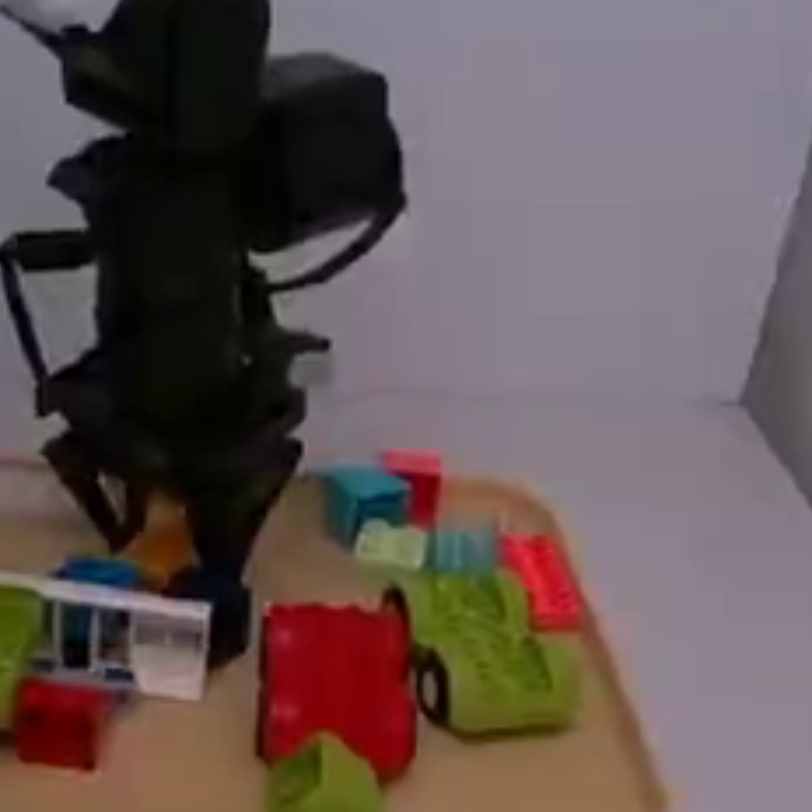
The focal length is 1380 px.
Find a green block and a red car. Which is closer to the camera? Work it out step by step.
Green block: pixel (323, 792), depth ~ 49.7 cm
Red car: pixel (330, 663), depth ~ 55.6 cm
Compare the depths: 49.7 < 55.6
Answer: green block
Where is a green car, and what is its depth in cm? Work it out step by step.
Position in the image: (484, 673)
Endpoints: (414, 654), (572, 654)
Apparent span = 572 - 414 = 158 px
True span ~ 6.6 cm
Depth = focal length * true span / apparent span = 1380 * 6.6 / 158 = 57.6 cm
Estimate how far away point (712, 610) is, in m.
0.661
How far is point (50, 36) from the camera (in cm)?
45.6
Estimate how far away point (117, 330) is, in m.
0.542
